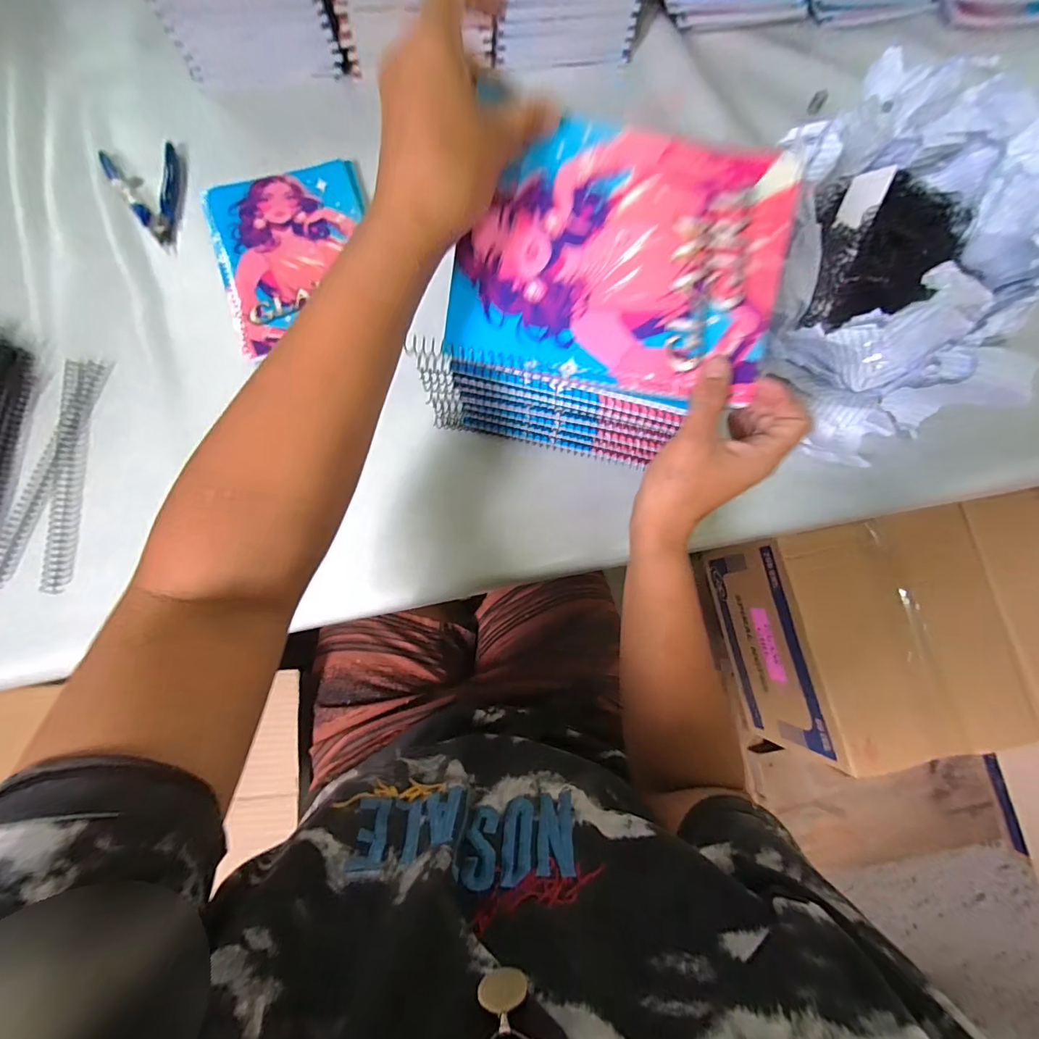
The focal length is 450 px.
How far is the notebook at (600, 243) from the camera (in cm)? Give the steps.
Edge pixels: (460, 241), (777, 295)
True size ≈ 19.8 cm
Apparent size = sqrt((777 - 460)^2 + (295 - 241)^2) = 322 px
Distance = focal length * true size / apparent size = 450 * 19.8 / 322 = 27.7 cm
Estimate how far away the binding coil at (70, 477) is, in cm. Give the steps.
Edge pixels: (79, 362), (56, 593)
True size ≈ 20.2 cm
Apparent size = sqrt((79 - 56)^2 + (593 - 362)^2) = 232 px
Distance = focal length * true size / apparent size = 450 * 20.2 / 232 = 39.2 cm
